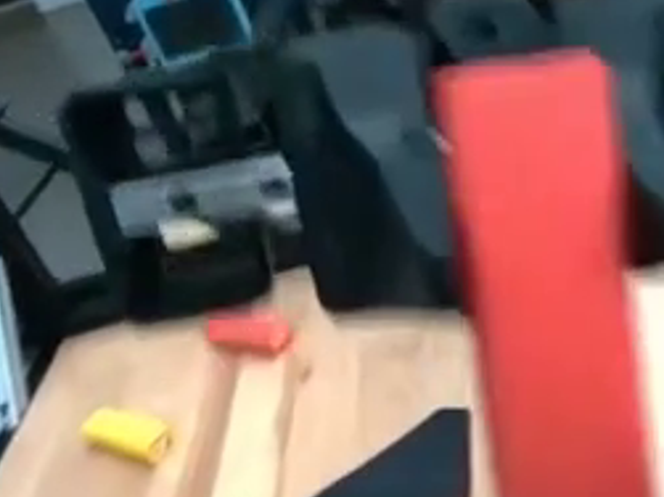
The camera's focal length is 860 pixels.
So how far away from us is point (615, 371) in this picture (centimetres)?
10.6 centimetres

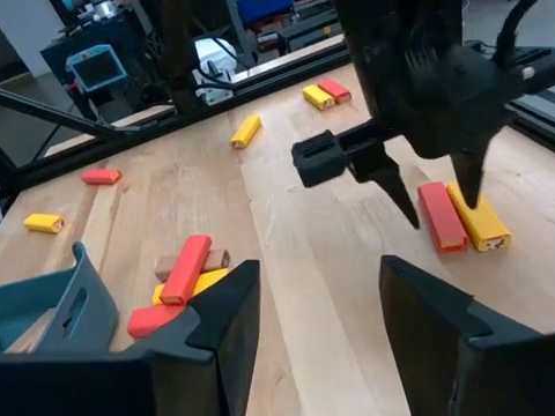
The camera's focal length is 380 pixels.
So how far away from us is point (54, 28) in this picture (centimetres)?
456.6 centimetres

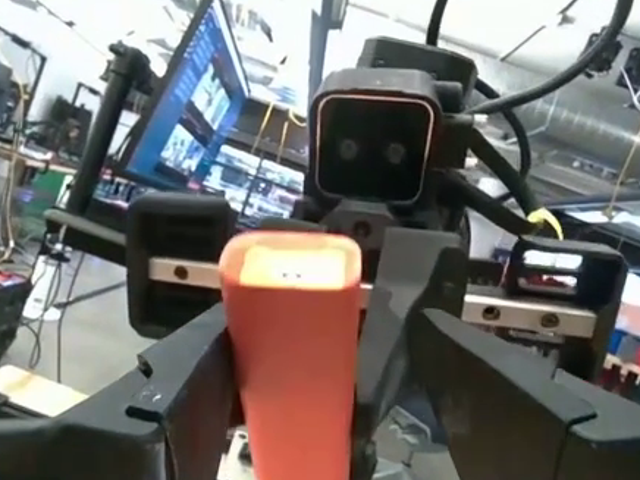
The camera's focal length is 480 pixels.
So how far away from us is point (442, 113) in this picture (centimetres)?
18.4 centimetres

